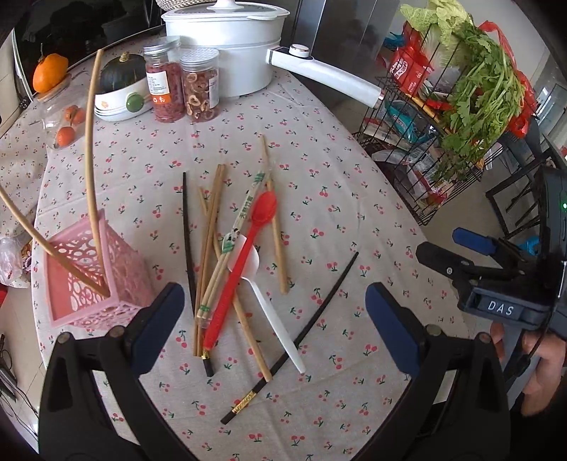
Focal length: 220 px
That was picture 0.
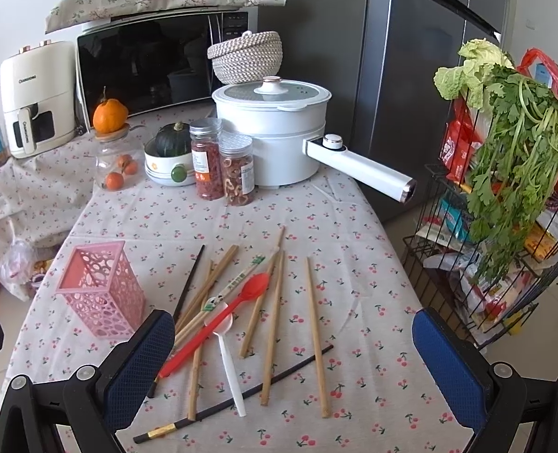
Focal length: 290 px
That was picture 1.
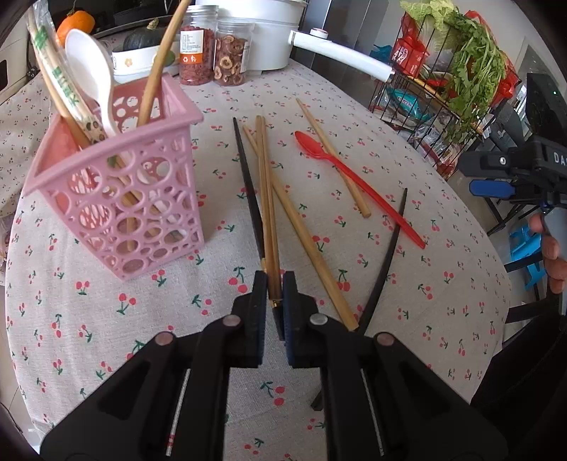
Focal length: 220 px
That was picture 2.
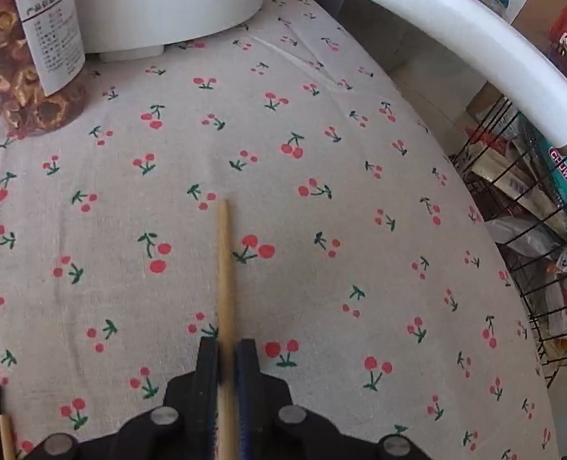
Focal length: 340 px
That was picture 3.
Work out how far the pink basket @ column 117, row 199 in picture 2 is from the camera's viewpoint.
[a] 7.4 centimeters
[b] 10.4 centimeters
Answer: a
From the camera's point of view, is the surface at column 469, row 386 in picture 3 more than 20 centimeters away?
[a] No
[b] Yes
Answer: a
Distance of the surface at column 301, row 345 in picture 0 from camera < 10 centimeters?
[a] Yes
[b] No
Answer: b
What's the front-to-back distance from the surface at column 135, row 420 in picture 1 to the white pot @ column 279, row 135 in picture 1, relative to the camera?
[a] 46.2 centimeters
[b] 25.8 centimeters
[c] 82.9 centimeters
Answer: b
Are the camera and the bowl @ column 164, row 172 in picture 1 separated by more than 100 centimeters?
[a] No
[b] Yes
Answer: a
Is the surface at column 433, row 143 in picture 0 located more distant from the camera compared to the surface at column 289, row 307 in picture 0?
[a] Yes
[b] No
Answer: a
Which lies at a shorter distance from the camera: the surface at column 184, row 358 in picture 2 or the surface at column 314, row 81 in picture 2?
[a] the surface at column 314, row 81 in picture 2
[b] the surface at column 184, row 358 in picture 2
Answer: b
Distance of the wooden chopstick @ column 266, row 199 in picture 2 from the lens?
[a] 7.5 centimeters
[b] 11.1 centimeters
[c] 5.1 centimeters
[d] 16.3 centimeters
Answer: d
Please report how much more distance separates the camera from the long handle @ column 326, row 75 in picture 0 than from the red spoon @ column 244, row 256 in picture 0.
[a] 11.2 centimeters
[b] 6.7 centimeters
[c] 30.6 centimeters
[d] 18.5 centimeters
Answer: b
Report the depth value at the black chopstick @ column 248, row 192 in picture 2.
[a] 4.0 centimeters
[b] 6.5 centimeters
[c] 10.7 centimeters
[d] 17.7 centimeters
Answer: d
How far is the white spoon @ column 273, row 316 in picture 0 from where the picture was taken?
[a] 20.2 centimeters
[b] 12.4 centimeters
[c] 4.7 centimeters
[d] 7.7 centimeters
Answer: a
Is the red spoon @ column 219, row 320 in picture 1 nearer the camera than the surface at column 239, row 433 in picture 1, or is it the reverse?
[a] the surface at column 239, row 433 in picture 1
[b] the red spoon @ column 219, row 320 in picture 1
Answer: a
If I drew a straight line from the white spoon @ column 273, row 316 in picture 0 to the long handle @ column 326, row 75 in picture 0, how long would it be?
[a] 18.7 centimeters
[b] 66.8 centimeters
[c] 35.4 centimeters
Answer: c
